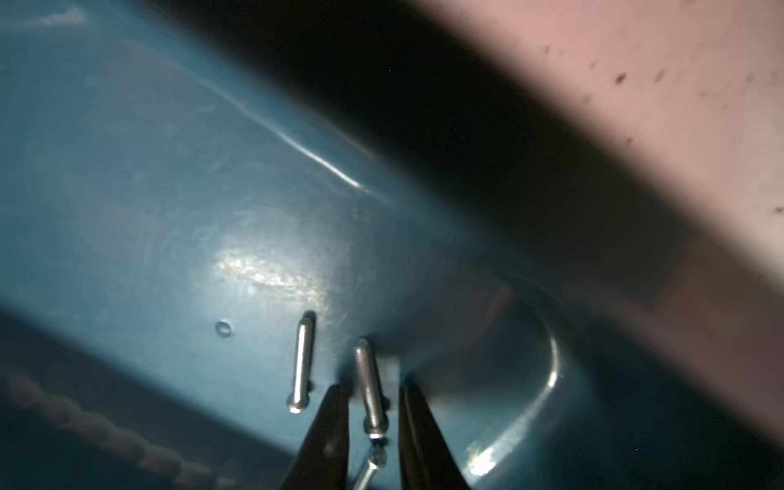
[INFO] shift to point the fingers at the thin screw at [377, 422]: left by 3 mm, then down by 8 mm
